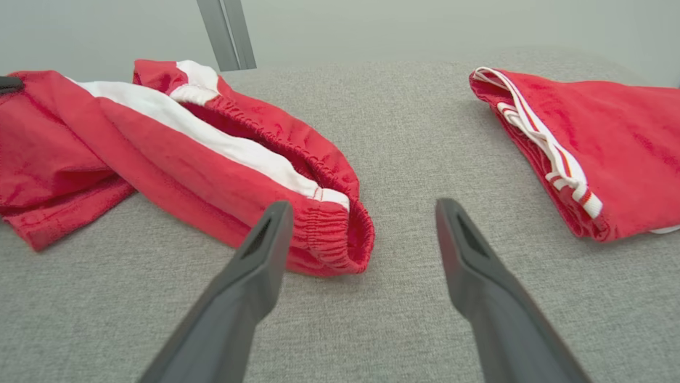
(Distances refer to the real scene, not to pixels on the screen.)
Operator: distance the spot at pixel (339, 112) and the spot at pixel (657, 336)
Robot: Roughly 25.5 centimetres in a straight line.
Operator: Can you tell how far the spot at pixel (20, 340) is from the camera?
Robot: 18.3 centimetres, roughly.
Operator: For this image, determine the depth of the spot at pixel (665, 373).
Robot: Roughly 15.1 centimetres.
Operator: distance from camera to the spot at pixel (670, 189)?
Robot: Depth: 20.1 centimetres.
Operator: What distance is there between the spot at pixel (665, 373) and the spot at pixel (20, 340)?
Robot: Looks like 31.0 centimetres.
